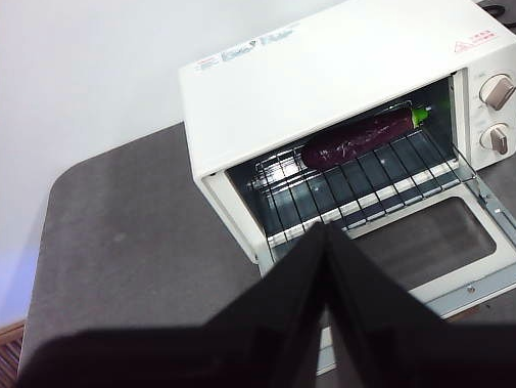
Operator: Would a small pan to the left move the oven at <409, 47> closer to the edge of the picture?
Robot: yes
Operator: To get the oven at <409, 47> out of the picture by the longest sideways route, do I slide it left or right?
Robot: left
